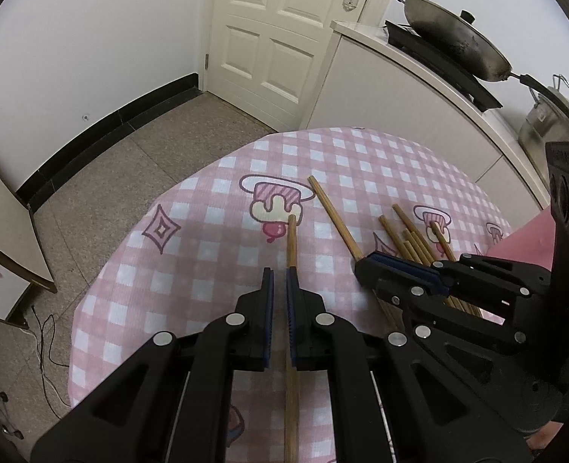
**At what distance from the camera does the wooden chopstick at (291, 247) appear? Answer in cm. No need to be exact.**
15

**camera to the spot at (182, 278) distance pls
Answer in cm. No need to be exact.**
12

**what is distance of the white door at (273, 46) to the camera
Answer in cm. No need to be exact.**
85

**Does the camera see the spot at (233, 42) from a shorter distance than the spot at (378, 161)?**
No.

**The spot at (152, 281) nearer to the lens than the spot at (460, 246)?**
Yes.

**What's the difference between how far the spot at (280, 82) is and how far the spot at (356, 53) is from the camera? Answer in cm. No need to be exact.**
67

